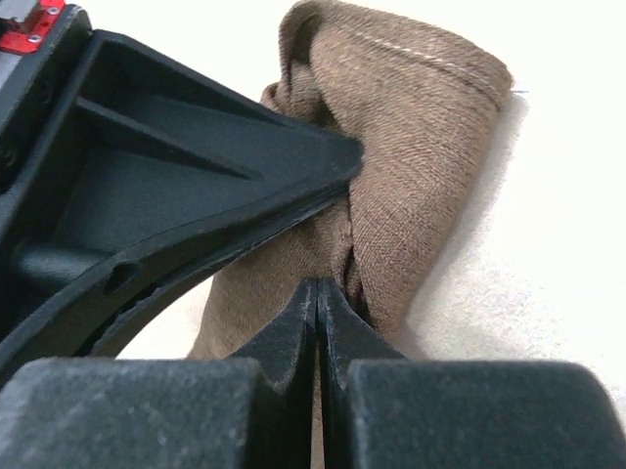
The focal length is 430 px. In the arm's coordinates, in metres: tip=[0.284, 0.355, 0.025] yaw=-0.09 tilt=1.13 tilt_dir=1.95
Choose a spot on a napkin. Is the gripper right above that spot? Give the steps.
Napkin: at (418, 146)
Where the gripper would land: (317, 284)
Gap right in the image ≈ 0.046 m
Gap up in the image ≈ 0.038 m
Image right, in the arm's axes = (cos(yaw), sin(yaw)) = (cos(-0.09), sin(-0.09)) = (0.996, -0.090)
Image up, in the arm's axes = (-sin(yaw), cos(yaw)) = (0.090, 0.996)
Move = gap right * image right + gap up * image up = 0.046 * (0.996, -0.090) + 0.038 * (0.090, 0.996) = (0.049, 0.034) m
Goal = tip + move = (0.284, 0.355) + (0.049, 0.034) = (0.333, 0.389) m
Length of the move = sqrt(0.049^2 + 0.034^2) = 0.060 m
Lined up (within 0.02 m)? 0.060 >= 0.02, so no
